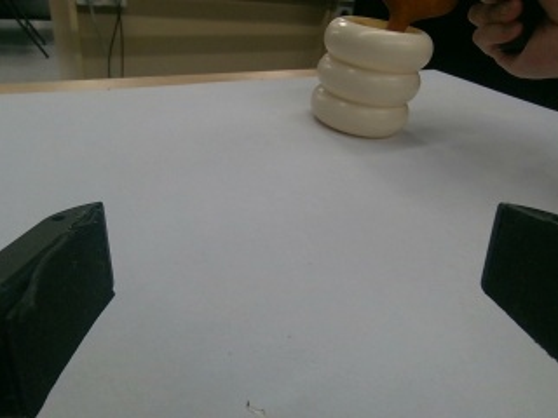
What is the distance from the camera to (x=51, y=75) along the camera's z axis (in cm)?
238.5

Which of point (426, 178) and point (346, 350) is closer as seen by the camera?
point (346, 350)

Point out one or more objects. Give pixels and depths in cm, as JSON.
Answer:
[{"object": "cream ribbed holder", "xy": [370, 77], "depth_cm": 35.4}]

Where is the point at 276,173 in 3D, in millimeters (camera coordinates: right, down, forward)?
(-3, -28, 298)

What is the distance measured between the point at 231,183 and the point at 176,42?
1.458 meters

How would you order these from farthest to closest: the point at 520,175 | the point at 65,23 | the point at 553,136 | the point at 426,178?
the point at 65,23, the point at 553,136, the point at 520,175, the point at 426,178

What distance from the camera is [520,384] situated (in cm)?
17.2

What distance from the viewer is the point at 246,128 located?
0.363 metres

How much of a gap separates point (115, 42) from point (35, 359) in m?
1.603

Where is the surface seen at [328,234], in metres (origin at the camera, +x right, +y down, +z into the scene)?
(0.031, 0.016, 0.242)

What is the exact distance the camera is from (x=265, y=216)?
0.246 metres

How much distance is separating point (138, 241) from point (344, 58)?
0.258m

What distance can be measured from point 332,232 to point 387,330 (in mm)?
75

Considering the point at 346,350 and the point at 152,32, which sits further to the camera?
the point at 152,32

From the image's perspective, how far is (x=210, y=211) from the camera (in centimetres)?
24.1

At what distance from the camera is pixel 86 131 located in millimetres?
304

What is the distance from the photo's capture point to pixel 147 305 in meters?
0.172

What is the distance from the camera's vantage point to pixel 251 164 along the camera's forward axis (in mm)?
302
